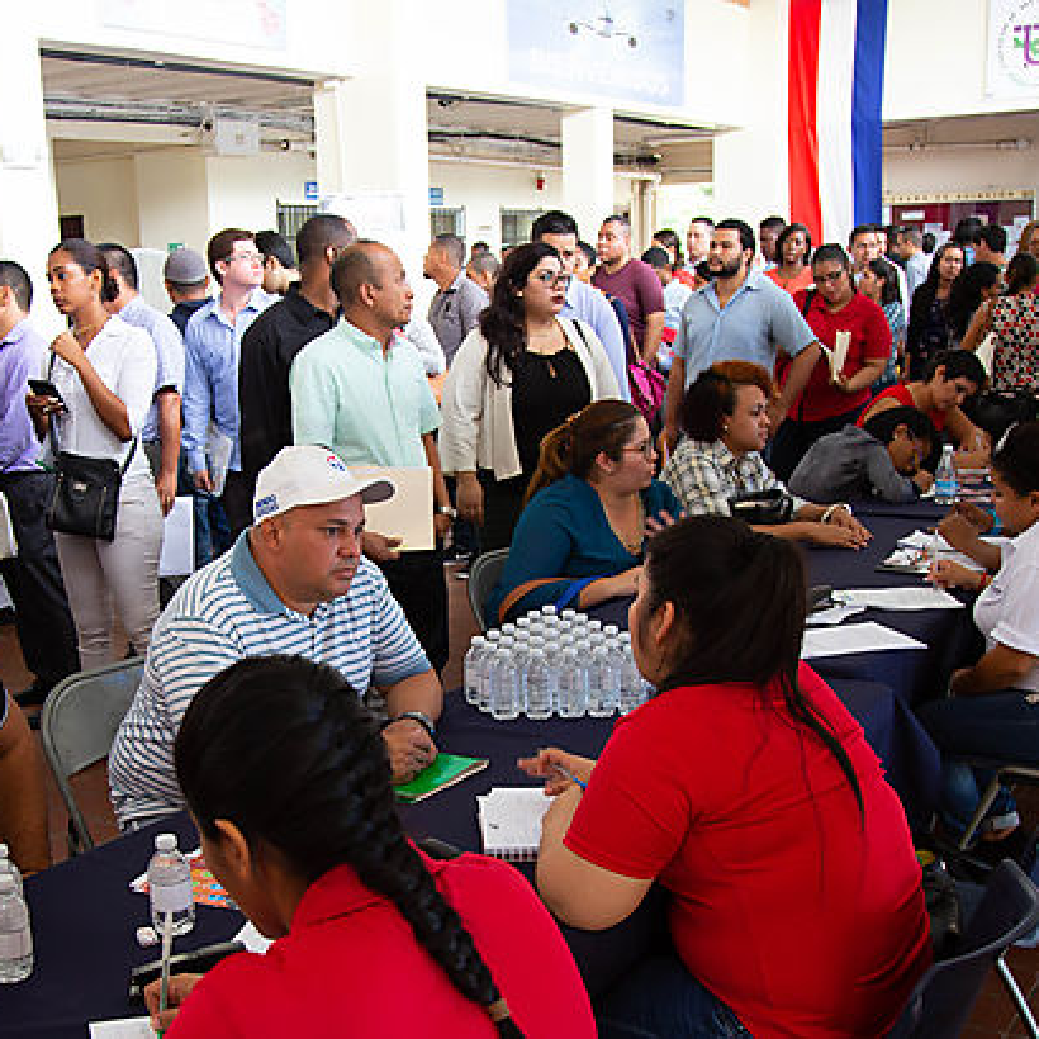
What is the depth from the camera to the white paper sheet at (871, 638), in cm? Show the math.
Opposite edges: (800, 655), (925, 644)
Real span across the view ~ 30.8 cm
Span in the image = sqrt((925 - 800)**2 + (655 - 644)**2) = 125 px
Focal length ~ 1270 px
Depth = focal length * real span / span in the image = 1270 * 30.8 / 125 = 312.9 cm
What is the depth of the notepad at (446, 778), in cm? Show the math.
Opposite edges: (401, 800), (486, 759)
Real span across the view ~ 16.8 cm
Span in the image = sqrt((486 - 401)**2 + (800 - 759)**2) = 94 px
Depth = focal length * real span / span in the image = 1270 * 16.8 / 94 = 227.0 cm
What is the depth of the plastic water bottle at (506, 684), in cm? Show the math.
Opposite edges: (504, 639), (505, 720)
Real span across the view ~ 16.7 cm
Span in the image = sqrt((505 - 504)**2 + (720 - 639)**2) = 81 px
Depth = focal length * real span / span in the image = 1270 * 16.7 / 81 = 261.8 cm
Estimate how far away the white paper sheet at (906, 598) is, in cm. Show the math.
Opposite edges: (834, 598), (957, 599)
Real span across the view ~ 34.2 cm
Span in the image = sqrt((957 - 834)**2 + (599 - 598)**2) = 123 px
Depth = focal length * real span / span in the image = 1270 * 34.2 / 123 = 353.1 cm
